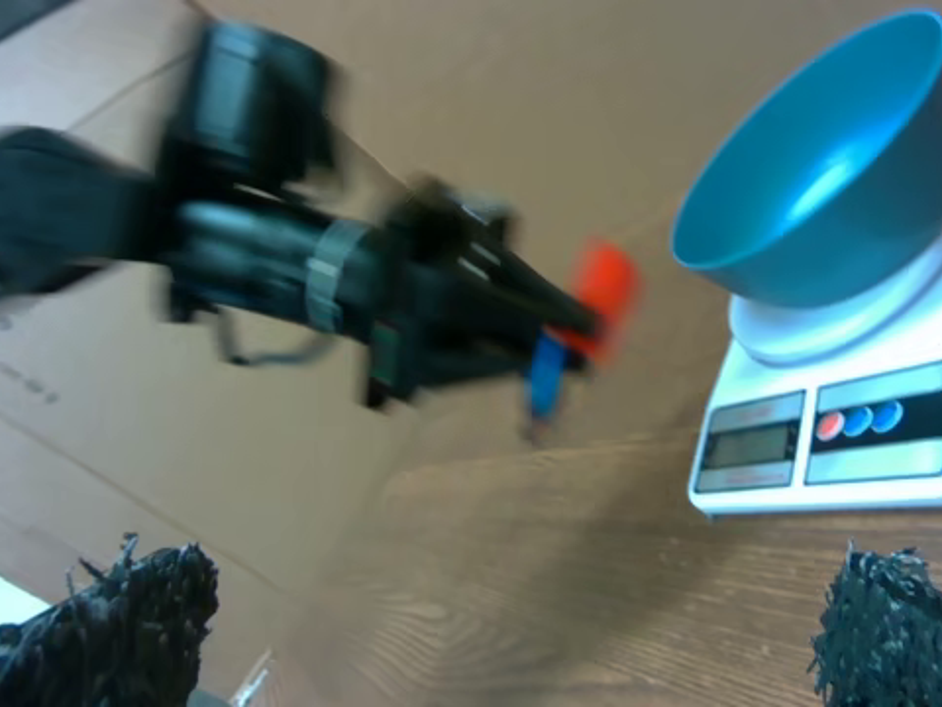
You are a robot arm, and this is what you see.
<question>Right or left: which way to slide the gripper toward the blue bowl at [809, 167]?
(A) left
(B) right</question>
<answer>(B) right</answer>
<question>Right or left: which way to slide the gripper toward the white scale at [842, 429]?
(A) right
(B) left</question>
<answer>(A) right</answer>
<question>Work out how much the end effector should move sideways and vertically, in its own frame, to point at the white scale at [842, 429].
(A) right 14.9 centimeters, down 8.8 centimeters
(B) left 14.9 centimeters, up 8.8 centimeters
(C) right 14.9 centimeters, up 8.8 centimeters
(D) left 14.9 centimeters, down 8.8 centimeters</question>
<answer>(A) right 14.9 centimeters, down 8.8 centimeters</answer>
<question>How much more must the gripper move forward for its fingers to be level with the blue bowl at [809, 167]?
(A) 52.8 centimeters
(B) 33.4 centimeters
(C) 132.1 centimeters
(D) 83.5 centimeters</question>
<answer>(B) 33.4 centimeters</answer>
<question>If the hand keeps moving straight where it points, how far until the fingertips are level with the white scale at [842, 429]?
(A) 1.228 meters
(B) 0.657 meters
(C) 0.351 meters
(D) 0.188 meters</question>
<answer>(D) 0.188 meters</answer>
